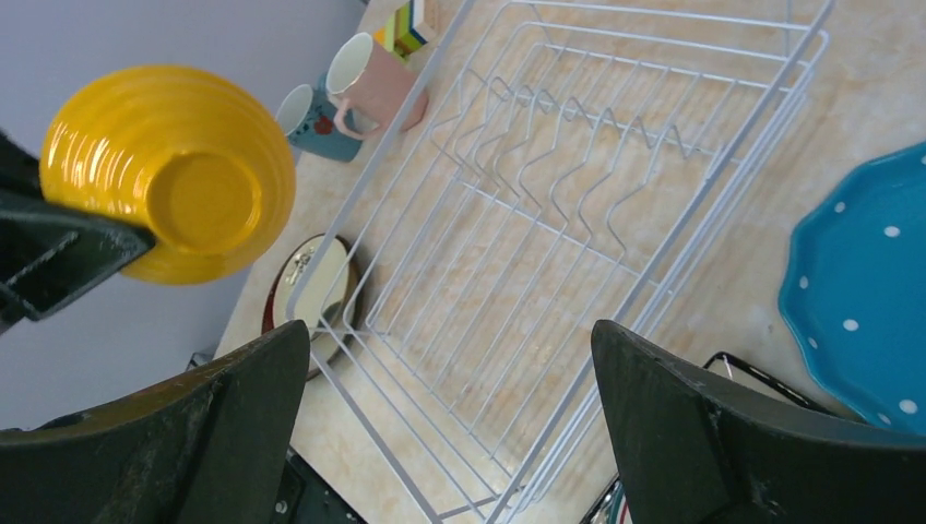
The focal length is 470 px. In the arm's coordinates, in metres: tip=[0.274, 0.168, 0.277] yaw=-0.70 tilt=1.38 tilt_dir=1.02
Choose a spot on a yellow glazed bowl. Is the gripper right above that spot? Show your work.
Yellow glazed bowl: pixel (168, 158)
Going straight down, the gripper lands at: (669, 423)
Offset right in the picture ≈ -0.131 m
Offset up in the picture ≈ 0.095 m
Picture right, in the arm's axes = (cos(yaw), sin(yaw)) = (cos(-0.70), sin(-0.70)) = (0.765, -0.644)
Picture up, in the arm's axes = (-sin(yaw), cos(yaw)) = (0.644, 0.765)
Move = offset right × picture right + offset up × picture up = -0.131 × (0.765, -0.644) + 0.095 × (0.644, 0.765) = (-0.039, 0.157) m
New position = tip + move = (0.274, 0.168) + (-0.039, 0.157) = (0.235, 0.325) m
Distance to move = √((-0.039)² + 0.157²) = 0.162 m
Lined up (within 0.02 m)? 0.162 ≥ 0.02, so no
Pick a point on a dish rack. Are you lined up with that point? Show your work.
Dish rack: pixel (532, 218)
Going straight down, the gripper lands at: (669, 423)
Offset right in the picture ≈ -0.094 m
Offset up in the picture ≈ 0.202 m
Picture right, in the arm's axes = (cos(yaw), sin(yaw)) = (cos(-0.70), sin(-0.70)) = (0.765, -0.644)
Picture up, in the arm's axes = (-sin(yaw), cos(yaw)) = (0.644, 0.765)
Move = offset right × picture right + offset up × picture up = -0.094 × (0.765, -0.644) + 0.202 × (0.644, 0.765) = (0.058, 0.215) m
New position = tip + move = (0.274, 0.168) + (0.058, 0.215) = (0.332, 0.383) m
Distance to move = √(0.058² + 0.215²) = 0.223 m
Lined up (within 0.02 m)? 0.223 ≥ 0.02, so no
